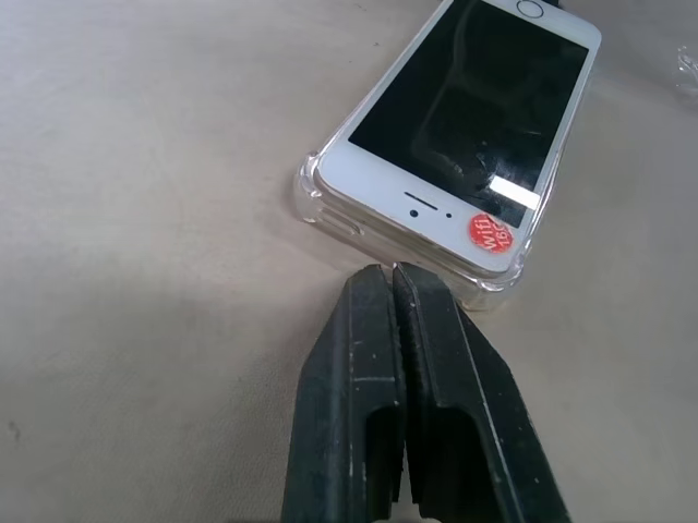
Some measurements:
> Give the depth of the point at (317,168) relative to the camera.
Roughly 0.103 m.
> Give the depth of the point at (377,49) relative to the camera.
Roughly 0.147 m.
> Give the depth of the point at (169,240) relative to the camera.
Roughly 0.100 m.
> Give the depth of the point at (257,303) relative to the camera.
Roughly 0.097 m.
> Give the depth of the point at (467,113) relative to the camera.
Roughly 0.124 m.
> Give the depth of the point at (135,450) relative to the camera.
Roughly 0.079 m.
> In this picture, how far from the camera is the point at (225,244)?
0.103 m.
